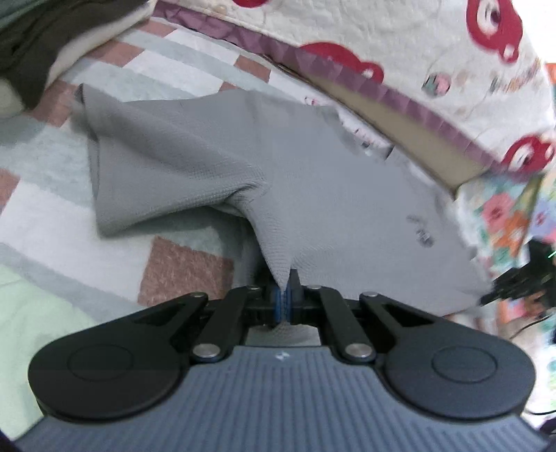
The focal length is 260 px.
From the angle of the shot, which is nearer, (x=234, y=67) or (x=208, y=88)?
(x=208, y=88)

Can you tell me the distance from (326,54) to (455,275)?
488 millimetres

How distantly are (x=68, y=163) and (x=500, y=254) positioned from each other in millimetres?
1062

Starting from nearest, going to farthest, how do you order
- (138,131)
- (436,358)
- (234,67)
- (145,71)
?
(436,358)
(138,131)
(145,71)
(234,67)

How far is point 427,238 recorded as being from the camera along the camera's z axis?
1.193ft

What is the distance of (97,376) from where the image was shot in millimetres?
41

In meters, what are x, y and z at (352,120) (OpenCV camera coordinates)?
(0.151, -0.201, 0.501)

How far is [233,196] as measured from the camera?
18.4 centimetres

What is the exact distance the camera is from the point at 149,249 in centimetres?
17.4

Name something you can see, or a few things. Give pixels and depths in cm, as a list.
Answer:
- checked bedcover (62,194): 15.0 cm

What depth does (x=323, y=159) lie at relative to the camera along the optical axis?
305 millimetres

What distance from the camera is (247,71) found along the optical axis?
387 millimetres

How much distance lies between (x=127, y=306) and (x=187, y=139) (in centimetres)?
13.4

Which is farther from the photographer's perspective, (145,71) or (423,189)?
(423,189)

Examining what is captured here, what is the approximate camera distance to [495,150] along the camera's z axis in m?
0.546

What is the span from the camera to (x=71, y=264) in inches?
5.25

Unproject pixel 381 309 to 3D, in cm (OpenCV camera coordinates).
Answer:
(3.5, 3.3, 8.2)

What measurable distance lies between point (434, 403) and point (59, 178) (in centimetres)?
25.4
